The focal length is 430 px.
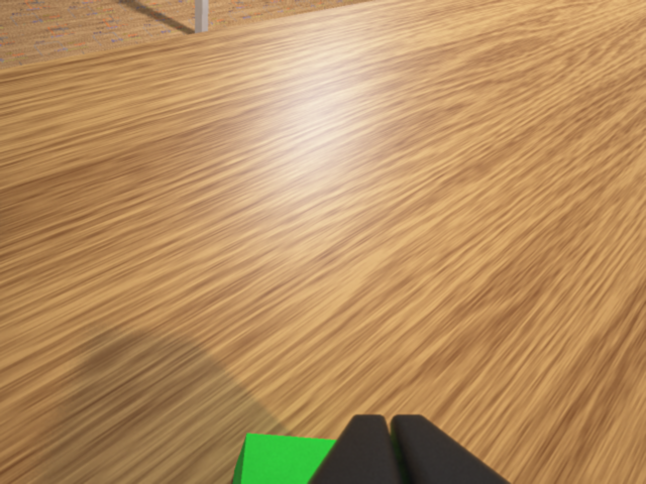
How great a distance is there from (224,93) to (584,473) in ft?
1.193

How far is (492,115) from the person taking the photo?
448 mm

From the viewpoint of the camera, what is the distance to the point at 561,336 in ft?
0.952

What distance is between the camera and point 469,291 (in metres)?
0.296

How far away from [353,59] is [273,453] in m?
0.404

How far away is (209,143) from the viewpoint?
0.326 meters

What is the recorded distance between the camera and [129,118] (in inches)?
12.73

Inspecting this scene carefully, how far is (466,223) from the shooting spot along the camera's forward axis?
33.7 centimetres

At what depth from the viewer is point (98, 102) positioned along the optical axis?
12.85 inches

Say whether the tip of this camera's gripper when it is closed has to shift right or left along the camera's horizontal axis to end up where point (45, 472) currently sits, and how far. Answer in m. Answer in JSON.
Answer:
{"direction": "left", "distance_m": 0.130}

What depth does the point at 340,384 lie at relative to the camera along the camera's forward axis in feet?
0.770

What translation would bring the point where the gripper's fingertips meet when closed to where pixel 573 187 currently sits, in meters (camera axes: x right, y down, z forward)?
(0.219, -0.093, 0.310)

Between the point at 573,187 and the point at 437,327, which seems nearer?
the point at 437,327

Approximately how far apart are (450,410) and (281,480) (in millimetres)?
128

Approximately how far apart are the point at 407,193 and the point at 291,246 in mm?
113

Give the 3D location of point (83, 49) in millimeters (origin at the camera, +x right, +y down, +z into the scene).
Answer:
(-965, -774, 1746)

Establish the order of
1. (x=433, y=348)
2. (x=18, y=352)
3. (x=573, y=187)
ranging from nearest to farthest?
(x=18, y=352), (x=433, y=348), (x=573, y=187)

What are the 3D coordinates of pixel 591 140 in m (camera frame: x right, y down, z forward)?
(0.287, -0.108, 0.463)

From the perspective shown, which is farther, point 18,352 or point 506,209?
point 506,209

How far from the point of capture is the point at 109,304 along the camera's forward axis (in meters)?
0.233

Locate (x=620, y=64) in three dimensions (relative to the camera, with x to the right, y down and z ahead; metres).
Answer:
(0.424, -0.254, 0.619)

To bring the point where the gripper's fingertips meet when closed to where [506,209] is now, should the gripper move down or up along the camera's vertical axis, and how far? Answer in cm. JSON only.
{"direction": "up", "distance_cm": 6.9}

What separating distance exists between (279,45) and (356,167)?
178 mm

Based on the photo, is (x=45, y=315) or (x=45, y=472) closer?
(x=45, y=472)

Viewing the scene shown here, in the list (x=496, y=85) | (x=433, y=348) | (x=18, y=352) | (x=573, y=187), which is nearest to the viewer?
(x=18, y=352)

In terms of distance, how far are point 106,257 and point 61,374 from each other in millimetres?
69

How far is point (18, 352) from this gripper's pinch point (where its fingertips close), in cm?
19.8
